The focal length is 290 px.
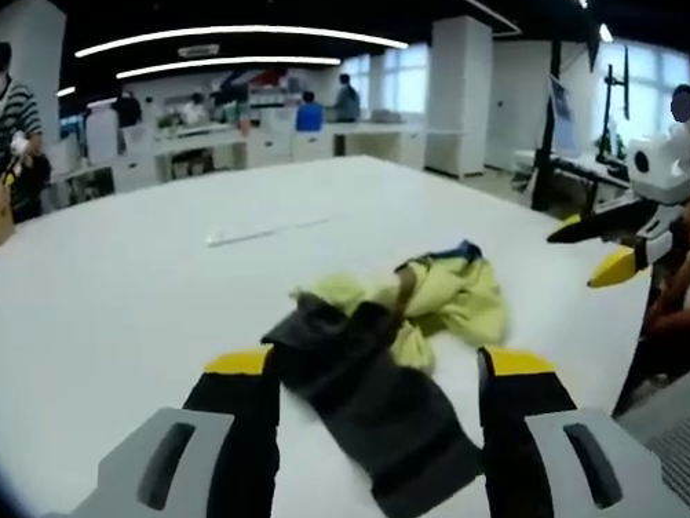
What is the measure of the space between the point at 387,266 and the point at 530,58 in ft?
16.329

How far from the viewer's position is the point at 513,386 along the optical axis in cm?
7.2

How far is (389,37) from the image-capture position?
434.1 centimetres

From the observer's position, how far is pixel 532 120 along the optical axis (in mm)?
3462

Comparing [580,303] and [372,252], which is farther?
[372,252]

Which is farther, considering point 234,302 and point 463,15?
point 463,15

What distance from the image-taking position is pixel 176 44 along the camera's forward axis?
3.915 metres

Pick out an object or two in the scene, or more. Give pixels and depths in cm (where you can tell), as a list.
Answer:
- ceiling-hung sign (199, 50): 428.5 cm
- person (0, 95)

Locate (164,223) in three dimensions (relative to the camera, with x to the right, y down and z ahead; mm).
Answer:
(-418, -68, 577)

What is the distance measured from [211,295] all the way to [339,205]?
0.387 m

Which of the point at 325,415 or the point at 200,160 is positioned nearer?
the point at 325,415

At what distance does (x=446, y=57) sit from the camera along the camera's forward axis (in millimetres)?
3480

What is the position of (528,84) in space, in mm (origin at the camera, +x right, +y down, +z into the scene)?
(2838, -2689, 3309)

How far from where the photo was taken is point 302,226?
0.568m

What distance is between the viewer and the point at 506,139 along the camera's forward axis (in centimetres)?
397.4

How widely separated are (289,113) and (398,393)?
2.570 meters

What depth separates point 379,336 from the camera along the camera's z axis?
26.2cm

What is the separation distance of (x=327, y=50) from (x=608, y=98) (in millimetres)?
5949
